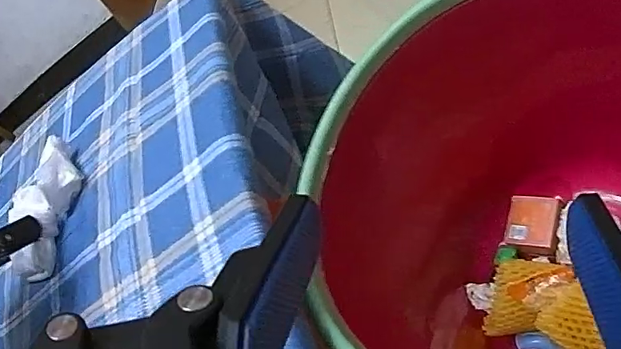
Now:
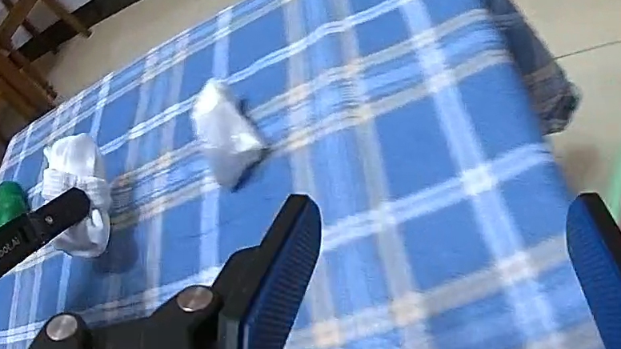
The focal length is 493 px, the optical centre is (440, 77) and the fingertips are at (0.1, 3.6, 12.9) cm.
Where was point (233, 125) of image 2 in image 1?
[60, 167]
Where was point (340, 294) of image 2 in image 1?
[116, 270]
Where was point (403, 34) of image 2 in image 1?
[169, 74]
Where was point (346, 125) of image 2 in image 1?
[126, 152]
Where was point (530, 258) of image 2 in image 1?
[213, 219]
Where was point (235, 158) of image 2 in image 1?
[62, 191]
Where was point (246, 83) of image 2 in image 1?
[78, 138]
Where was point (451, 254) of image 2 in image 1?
[173, 227]
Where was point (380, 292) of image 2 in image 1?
[135, 264]
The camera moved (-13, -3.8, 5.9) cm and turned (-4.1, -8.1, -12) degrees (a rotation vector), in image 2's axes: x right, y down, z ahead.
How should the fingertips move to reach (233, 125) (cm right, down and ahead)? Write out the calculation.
In image 1: (60, 167)
Lens distortion: too large to triangulate
Depth ≈ 26.5 cm
Right of the camera ≈ -12.0 cm
Down from the camera ≈ 2.8 cm
Offset = (right, down, depth) - fingertips = (-12.0, 2.8, 26.5) - (0.1, 3.6, 12.9) = (-12.1, -0.8, 13.6) cm
Between the fingers? no
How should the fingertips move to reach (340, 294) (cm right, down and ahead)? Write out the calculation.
In image 1: (116, 270)
Lens distortion: too large to triangulate
Depth ≈ 20.0 cm
Right of the camera ≈ -4.4 cm
Down from the camera ≈ 9.6 cm
Offset = (right, down, depth) - fingertips = (-4.4, 9.6, 20.0) - (0.1, 3.6, 12.9) = (-4.5, 6.0, 7.1) cm
Between the fingers? no
